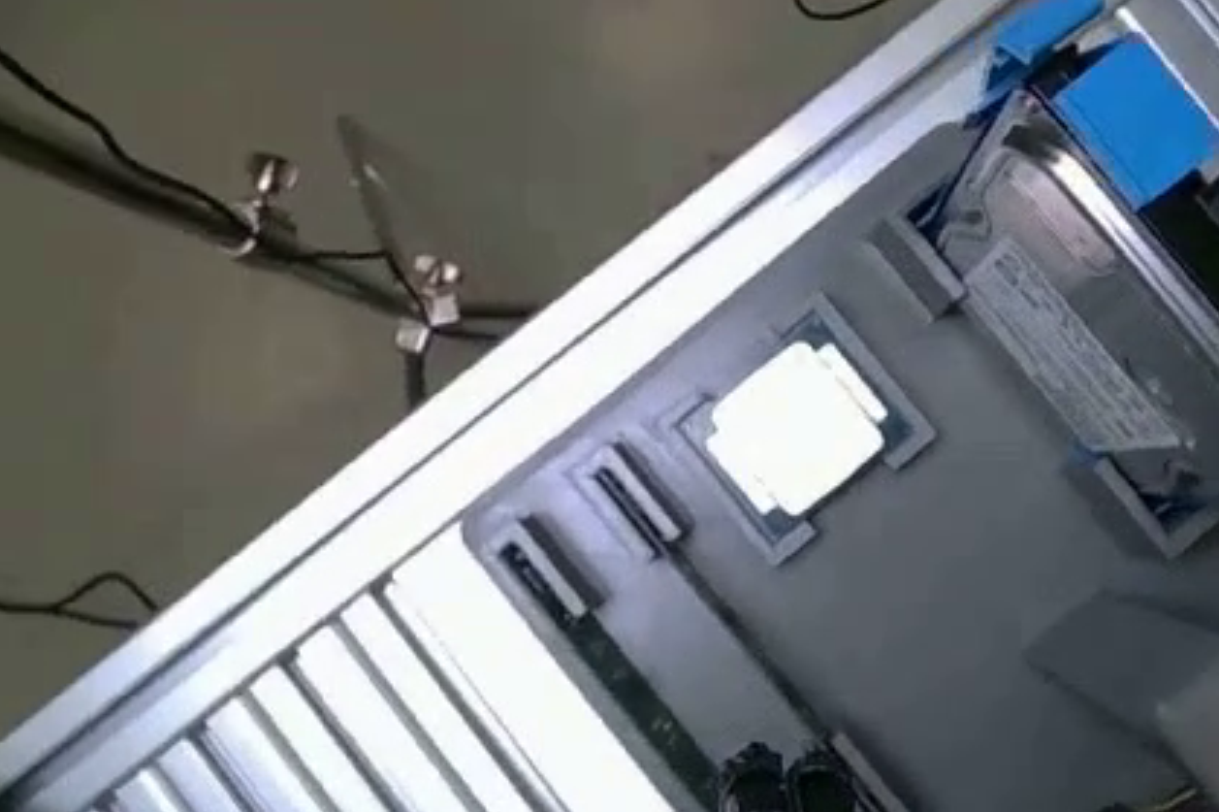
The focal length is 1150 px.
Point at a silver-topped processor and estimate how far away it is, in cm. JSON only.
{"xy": [798, 432], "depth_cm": 34.4}
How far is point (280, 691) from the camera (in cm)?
37.4
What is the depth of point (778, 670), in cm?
35.6
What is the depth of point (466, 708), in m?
0.370
